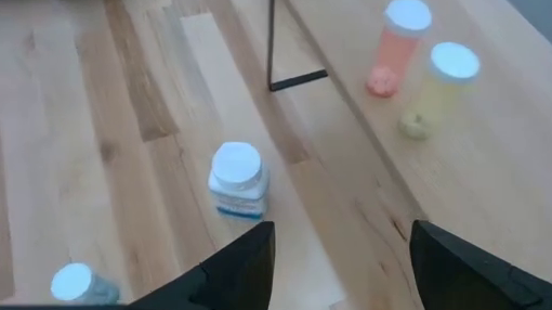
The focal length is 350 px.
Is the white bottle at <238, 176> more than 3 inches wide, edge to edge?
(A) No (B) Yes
(A)
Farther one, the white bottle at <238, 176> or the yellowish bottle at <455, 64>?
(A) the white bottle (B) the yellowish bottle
(A)
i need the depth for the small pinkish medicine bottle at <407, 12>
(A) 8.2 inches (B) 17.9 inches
(A)
